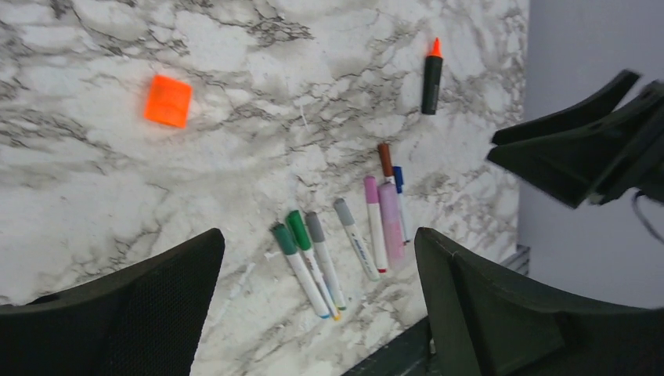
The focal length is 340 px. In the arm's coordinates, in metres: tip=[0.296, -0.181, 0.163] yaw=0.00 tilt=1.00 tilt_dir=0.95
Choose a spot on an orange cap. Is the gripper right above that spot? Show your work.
Orange cap: at (169, 100)
Going straight down, the gripper lands at: (189, 198)
Gap right in the picture ≈ -0.015 m
Gap up in the picture ≈ 0.071 m
Picture right, in the arm's axes = (cos(yaw), sin(yaw)) = (cos(0.00), sin(0.00)) = (1.000, 0.000)
Picture up, in the arm's axes = (-sin(yaw), cos(yaw)) = (0.000, 1.000)
Move = gap right × picture right + gap up × picture up = -0.015 × (1.000, 0.000) + 0.071 × (0.000, 1.000) = (-0.015, 0.071) m
New position = tip + move = (0.296, -0.181) + (-0.015, 0.071) = (0.281, -0.110) m
Distance to move = √((-0.015)² + 0.071²) = 0.073 m
Lined up (within 0.02 m)? 0.073 ≥ 0.02, so no
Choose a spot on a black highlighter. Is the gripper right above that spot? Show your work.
Black highlighter: at (431, 74)
Going straight down, the gripper lands at: (189, 198)
Gap right in the picture ≈ 0.309 m
Gap up in the picture ≈ 0.136 m
Picture right, in the arm's axes = (cos(yaw), sin(yaw)) = (cos(0.00), sin(0.00)) = (1.000, 0.000)
Picture up, in the arm's axes = (-sin(yaw), cos(yaw)) = (0.000, 1.000)
Move = gap right × picture right + gap up × picture up = 0.309 × (1.000, 0.000) + 0.136 × (0.000, 1.000) = (0.309, 0.136) m
New position = tip + move = (0.296, -0.181) + (0.309, 0.136) = (0.605, -0.045) m
Distance to move = √(0.309² + 0.136²) = 0.338 m
Lined up (within 0.02 m)? 0.338 ≥ 0.02, so no
